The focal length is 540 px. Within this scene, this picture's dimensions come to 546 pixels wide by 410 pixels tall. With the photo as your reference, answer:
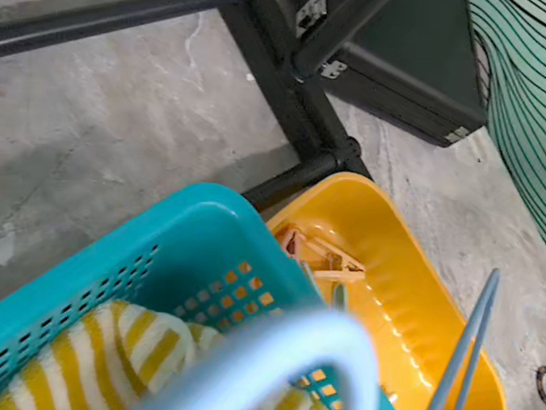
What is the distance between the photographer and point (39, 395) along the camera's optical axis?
0.845 ft

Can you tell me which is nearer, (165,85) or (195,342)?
(195,342)

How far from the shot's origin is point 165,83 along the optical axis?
1.434 feet

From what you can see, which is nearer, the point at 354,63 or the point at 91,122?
the point at 91,122

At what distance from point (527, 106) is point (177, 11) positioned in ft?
1.586

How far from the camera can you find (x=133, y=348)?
275 mm

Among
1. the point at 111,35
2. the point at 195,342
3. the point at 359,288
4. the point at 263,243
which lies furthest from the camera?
the point at 359,288

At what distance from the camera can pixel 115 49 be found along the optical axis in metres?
0.422

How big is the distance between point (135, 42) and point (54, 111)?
90 millimetres

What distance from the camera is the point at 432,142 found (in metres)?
0.593

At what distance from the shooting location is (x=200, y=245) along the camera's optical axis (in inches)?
12.28

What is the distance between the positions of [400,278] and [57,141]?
28.3 cm

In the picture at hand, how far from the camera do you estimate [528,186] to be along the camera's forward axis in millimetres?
730

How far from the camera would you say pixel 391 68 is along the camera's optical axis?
0.496m

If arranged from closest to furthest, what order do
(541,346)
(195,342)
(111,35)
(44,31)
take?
(195,342)
(44,31)
(111,35)
(541,346)

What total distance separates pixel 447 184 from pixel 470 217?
0.044m

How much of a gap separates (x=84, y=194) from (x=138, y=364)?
0.457ft

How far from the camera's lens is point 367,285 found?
18.44 inches

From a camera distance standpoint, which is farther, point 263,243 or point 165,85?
point 165,85

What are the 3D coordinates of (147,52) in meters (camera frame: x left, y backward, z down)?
(0.097, -0.437, -0.110)

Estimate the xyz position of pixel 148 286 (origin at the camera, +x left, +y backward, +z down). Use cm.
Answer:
(7.4, -33.0, 4.7)

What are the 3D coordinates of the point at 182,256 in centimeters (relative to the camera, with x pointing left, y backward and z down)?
(5.2, -31.7, 2.9)

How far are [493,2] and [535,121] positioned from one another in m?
0.152
